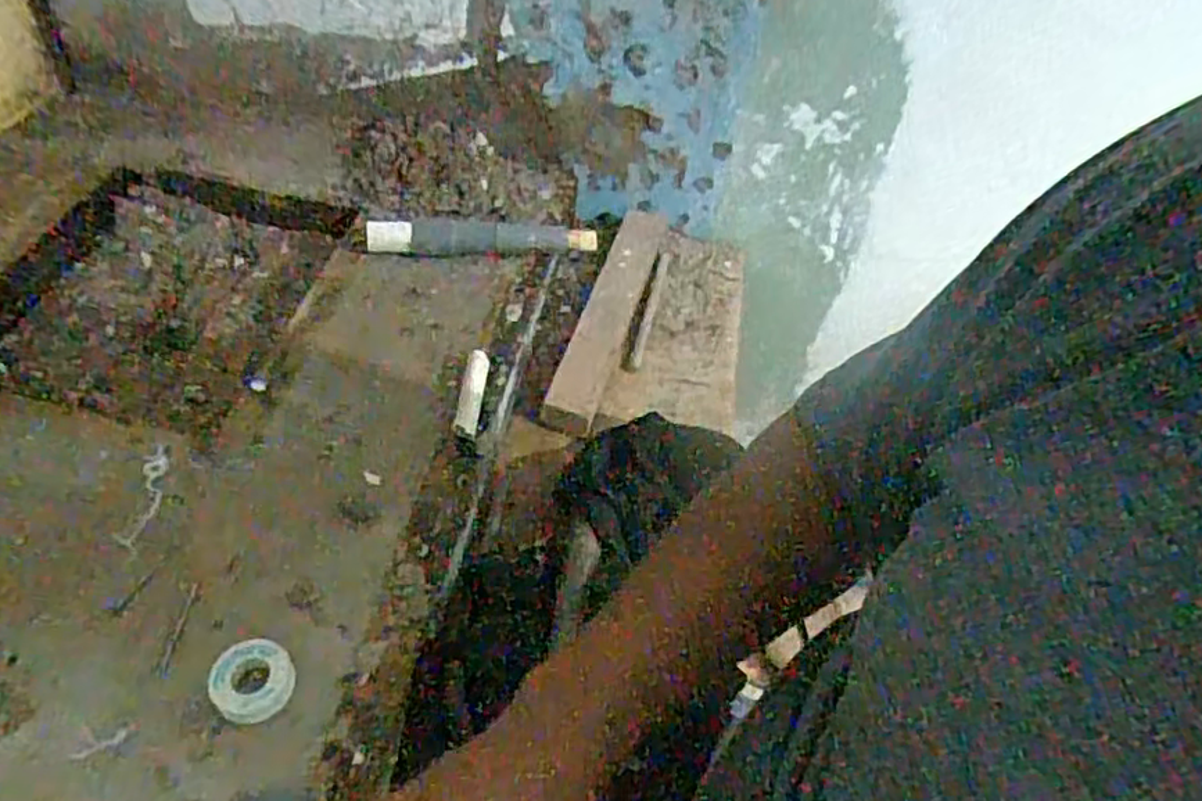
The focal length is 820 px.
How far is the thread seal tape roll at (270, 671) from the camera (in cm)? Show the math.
Edge pixels: (206, 681), (296, 681)
Physical span ~ 6.0 cm
Span in pixels = 296 - 206 = 90 px
Depth = focal length * physical span / span in pixels = 820 * 6.0 / 90 = 54.7 cm
